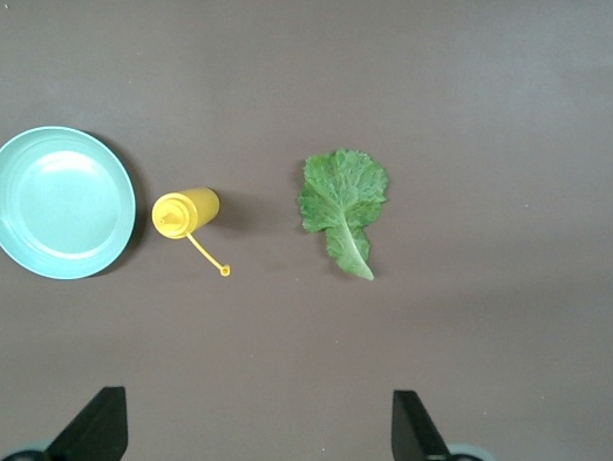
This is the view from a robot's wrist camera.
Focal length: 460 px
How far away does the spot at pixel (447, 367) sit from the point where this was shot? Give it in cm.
Approximately 64.7 centimeters
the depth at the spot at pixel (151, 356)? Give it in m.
Approximately 0.638 meters
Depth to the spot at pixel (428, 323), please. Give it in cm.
Approximately 63.6 centimeters
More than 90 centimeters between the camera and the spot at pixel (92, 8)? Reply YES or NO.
NO
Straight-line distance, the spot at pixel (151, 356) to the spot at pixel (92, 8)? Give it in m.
Approximately 0.467 meters
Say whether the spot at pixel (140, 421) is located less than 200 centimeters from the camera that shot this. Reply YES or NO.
YES
